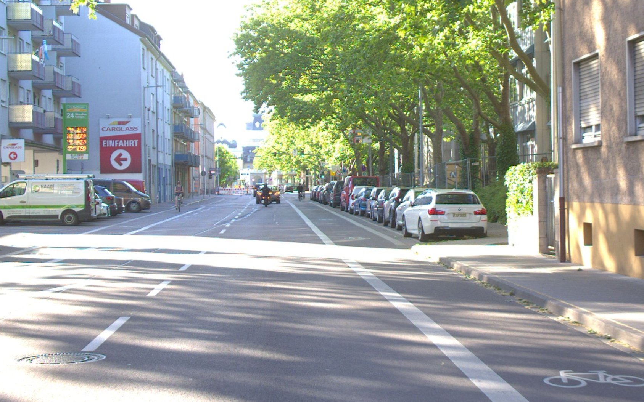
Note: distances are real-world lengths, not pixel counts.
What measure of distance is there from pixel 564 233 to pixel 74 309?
39.4 ft

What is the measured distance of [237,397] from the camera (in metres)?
9.13

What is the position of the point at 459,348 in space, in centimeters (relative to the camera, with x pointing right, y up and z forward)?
(123, -132, 1172)

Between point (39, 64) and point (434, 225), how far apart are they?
41.9 meters

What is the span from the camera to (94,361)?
10925 mm

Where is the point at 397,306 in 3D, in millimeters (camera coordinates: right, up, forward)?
(903, -1266, 15684)

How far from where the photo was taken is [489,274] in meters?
21.3

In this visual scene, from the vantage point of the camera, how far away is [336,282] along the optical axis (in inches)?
769

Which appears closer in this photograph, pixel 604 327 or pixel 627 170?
pixel 604 327

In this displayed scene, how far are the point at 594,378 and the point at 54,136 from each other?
72.6 meters

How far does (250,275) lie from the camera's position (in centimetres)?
2083

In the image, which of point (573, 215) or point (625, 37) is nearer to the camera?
point (625, 37)

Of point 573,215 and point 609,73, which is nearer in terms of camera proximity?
point 609,73

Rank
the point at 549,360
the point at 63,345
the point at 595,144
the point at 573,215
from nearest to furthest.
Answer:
the point at 549,360, the point at 63,345, the point at 595,144, the point at 573,215

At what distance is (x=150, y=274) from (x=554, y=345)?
33.1 ft

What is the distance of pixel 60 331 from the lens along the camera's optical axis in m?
13.1

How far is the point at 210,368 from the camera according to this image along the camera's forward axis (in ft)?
34.8

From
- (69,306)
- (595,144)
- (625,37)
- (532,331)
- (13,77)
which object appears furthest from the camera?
(13,77)

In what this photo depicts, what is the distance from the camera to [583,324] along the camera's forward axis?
13.9 meters

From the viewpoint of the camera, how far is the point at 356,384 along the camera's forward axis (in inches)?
383

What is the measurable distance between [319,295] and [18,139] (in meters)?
55.6

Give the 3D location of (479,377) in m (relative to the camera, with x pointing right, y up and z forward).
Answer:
(1.21, -1.35, 10.03)

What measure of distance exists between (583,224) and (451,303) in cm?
690
